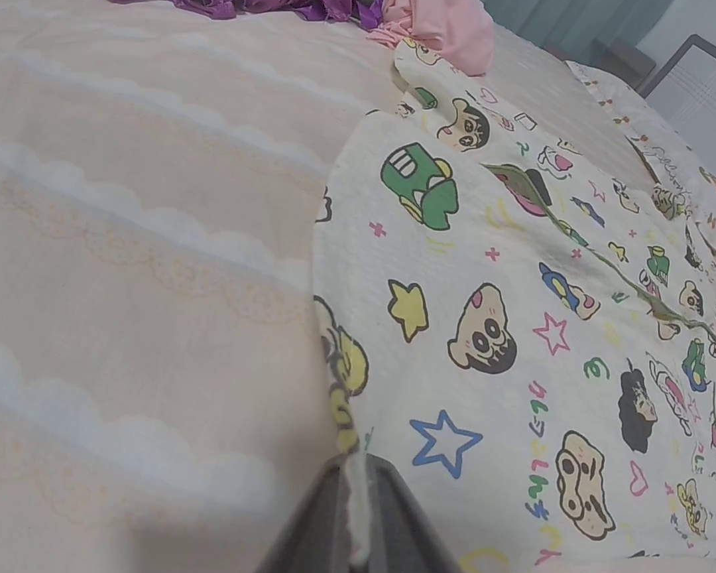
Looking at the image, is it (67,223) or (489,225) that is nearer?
(67,223)

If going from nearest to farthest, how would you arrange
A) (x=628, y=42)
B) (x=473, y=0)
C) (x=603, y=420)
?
(x=603, y=420) → (x=473, y=0) → (x=628, y=42)

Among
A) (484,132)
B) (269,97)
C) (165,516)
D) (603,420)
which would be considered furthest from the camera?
(484,132)

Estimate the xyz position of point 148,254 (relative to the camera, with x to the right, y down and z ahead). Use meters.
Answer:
(-0.076, -0.011, 0.113)

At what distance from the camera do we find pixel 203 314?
11.1cm

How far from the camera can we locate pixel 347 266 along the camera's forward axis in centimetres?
13.0

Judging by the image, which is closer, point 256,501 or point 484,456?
point 256,501

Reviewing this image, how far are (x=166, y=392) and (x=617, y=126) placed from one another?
100.5 cm

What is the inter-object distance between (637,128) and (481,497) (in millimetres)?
937

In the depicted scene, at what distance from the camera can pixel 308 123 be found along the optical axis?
194mm

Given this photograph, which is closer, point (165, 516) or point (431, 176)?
point (165, 516)

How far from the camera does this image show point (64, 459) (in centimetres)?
7.1

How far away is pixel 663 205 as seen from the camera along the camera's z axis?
0.392m

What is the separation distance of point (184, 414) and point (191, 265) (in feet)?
0.176

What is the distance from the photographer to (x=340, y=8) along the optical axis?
1.044ft

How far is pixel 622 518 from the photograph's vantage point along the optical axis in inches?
4.52

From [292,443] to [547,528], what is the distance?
100mm

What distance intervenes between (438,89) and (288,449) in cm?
27.4

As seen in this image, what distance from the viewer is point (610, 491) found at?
12.0cm

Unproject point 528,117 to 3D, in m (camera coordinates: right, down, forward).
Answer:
(0.191, -0.189, 0.337)

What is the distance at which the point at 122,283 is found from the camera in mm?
104

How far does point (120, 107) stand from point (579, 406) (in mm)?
275

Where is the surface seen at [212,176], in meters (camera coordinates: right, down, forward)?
(-0.066, -0.050, 0.145)
